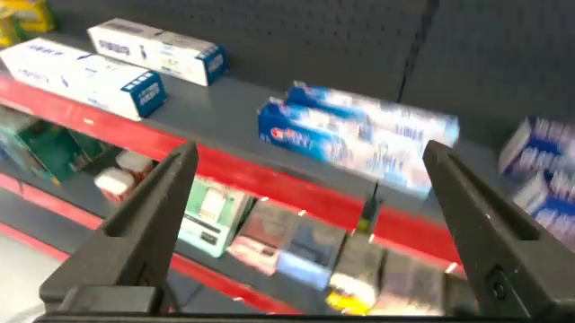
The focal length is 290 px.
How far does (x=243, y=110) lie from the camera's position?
397 mm

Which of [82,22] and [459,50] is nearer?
[459,50]

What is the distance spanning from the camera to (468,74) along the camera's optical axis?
472 mm

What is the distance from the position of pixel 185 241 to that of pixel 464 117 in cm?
62.0

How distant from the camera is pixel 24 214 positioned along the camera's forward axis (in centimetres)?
110.9

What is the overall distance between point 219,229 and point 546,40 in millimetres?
663

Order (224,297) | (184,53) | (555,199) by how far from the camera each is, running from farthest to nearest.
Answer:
(224,297), (184,53), (555,199)

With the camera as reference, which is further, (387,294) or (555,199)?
(387,294)

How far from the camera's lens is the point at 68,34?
0.579 m

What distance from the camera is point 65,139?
0.773 meters

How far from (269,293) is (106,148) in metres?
0.649

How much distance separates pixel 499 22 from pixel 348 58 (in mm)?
219

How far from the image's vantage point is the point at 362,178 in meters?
0.319

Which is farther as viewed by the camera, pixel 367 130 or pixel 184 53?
pixel 184 53

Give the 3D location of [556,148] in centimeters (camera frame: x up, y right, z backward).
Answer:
(1.1, 27.4, -30.2)

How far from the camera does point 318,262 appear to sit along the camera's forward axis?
2.113 ft

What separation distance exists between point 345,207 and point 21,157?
35.49 inches

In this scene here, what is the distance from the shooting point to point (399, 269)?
63.2 centimetres

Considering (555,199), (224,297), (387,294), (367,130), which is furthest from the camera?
(224,297)

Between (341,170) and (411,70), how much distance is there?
0.281 meters

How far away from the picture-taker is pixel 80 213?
767 millimetres

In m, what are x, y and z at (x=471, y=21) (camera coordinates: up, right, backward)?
(0.201, 0.268, -0.431)

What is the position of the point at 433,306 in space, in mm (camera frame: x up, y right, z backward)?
(-275, 273, -552)
